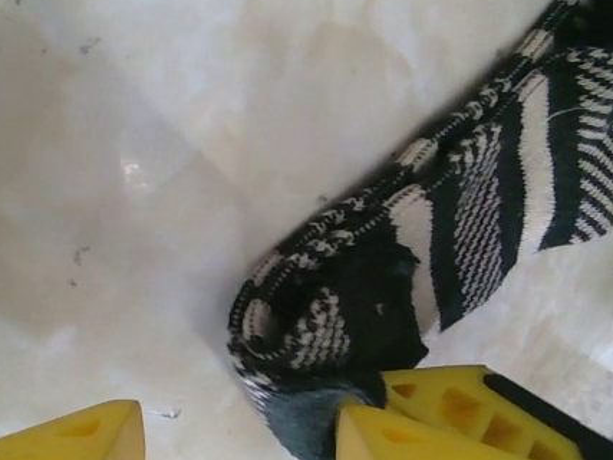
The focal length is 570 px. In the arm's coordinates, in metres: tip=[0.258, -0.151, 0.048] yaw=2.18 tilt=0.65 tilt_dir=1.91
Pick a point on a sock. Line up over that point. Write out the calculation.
Sock: pixel (593, 111)
Spot straight below the gripper: (141, 311)
Gap right in the image ≈ 0.125 m
Gap up in the image ≈ 0.020 m
Image right, in the arm's axes = (cos(yaw), sin(yaw)) = (cos(2.18), sin(2.18)) = (-0.572, 0.820)
Image up, in the arm's axes = (-sin(yaw), cos(yaw)) = (-0.820, -0.572)
Move = gap right × image right + gap up × image up = 0.125 × (-0.572, 0.820) + 0.020 × (-0.820, -0.572) = (-0.088, 0.091) m
New position = tip + move = (0.258, -0.151) + (-0.088, 0.091) = (0.170, -0.060) m
Distance to move = √((-0.088)² + 0.091²) = 0.127 m
Lined up already (within 0.02 m)? 0.127 ≥ 0.02, so no
